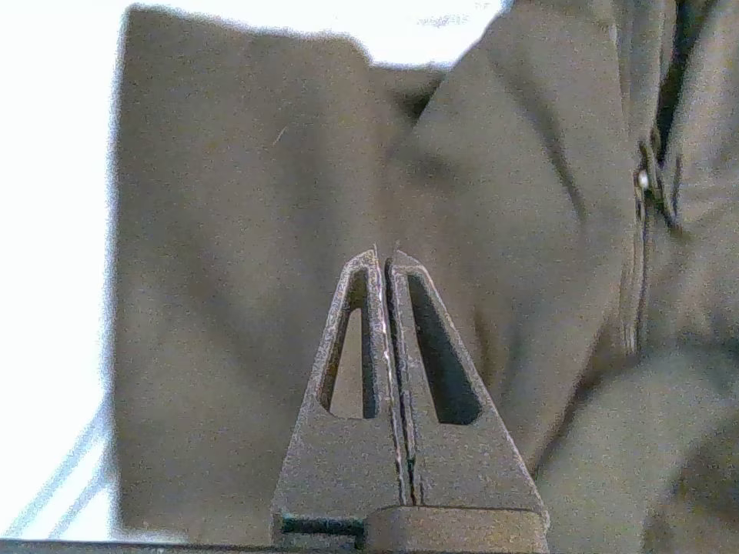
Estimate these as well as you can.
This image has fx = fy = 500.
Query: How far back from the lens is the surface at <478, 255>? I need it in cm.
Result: Close to 27.1 cm.
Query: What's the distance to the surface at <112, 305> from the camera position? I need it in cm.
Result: Estimated at 21.8 cm.
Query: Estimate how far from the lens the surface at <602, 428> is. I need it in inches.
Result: I'd say 9.4 in.
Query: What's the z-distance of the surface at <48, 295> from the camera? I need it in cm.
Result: I'd say 21.8 cm.
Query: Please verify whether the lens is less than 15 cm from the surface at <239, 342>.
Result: No
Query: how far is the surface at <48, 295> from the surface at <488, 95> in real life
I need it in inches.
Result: ~9.2 in
